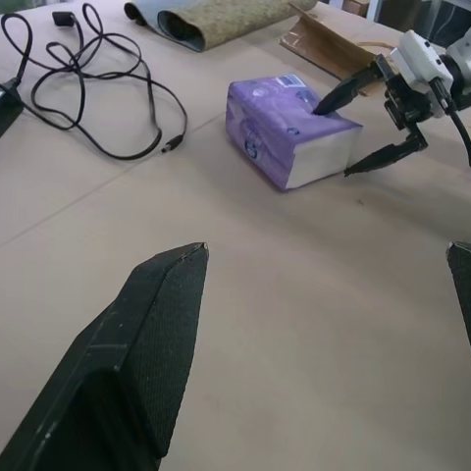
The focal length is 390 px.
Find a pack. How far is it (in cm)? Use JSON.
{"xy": [283, 132], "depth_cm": 35.6}
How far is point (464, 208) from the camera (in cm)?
42.7
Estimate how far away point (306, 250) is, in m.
0.34
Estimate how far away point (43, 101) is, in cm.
42.2
